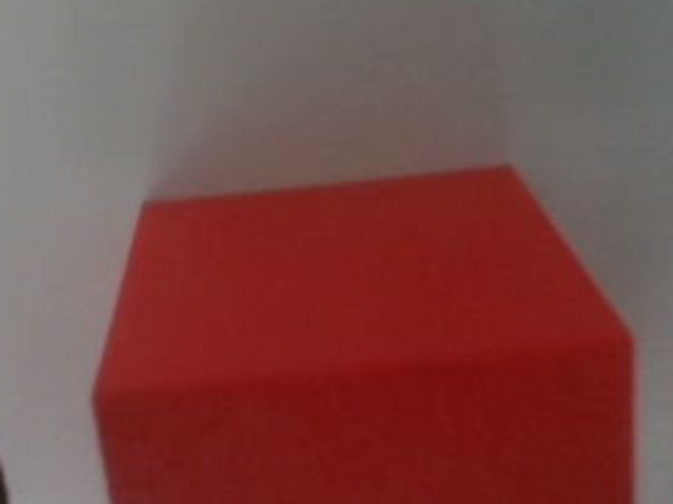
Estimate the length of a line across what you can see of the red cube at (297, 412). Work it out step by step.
Actual size ≈ 5.2 cm
Opposite edges: (94, 412), (632, 412)
Size in pixels = 632 − 94 = 538 px
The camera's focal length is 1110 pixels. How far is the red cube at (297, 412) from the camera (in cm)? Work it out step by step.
Depth = focal length × actual size ÷ size in pixels = 1110 × 5.2 ÷ 538 = 10.7 cm
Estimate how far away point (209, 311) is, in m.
0.113
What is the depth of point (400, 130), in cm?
14.9
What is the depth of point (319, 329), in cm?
10.6
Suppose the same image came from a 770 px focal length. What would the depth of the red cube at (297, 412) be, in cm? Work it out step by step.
Depth = focal length × actual size ÷ size in pixels = 770 × 5.2 ÷ 538 = 7.4 cm
